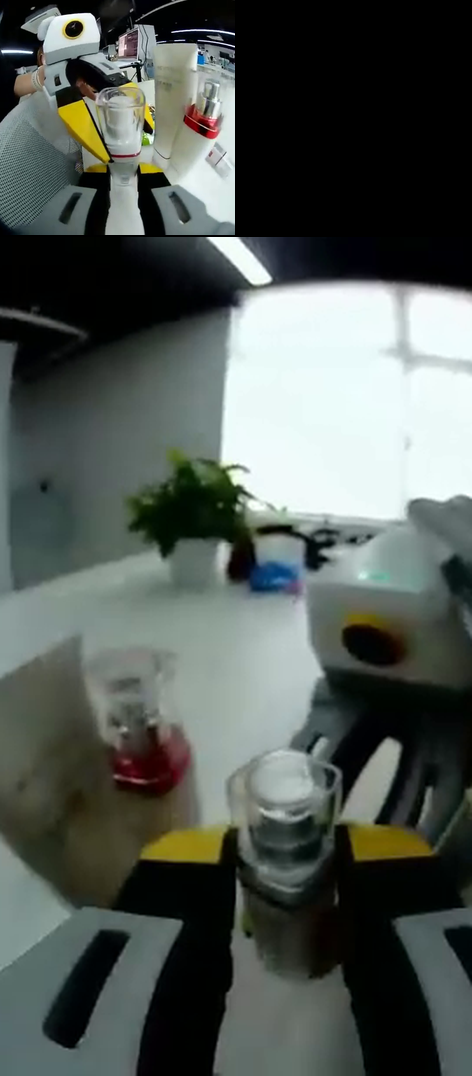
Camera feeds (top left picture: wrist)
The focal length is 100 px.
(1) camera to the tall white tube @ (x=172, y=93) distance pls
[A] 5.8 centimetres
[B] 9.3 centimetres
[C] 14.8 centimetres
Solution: B
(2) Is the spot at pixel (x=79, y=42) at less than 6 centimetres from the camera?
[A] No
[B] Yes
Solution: A
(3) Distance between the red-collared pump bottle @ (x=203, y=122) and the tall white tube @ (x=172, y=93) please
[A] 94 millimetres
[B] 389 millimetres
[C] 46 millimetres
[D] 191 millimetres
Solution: C
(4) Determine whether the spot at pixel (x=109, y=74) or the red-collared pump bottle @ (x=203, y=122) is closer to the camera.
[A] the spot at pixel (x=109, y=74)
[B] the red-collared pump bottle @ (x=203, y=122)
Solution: B
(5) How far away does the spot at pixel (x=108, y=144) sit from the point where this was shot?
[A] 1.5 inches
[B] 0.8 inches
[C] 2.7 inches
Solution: C
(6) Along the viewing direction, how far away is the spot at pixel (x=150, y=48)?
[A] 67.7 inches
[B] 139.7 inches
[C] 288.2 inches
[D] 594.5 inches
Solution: B
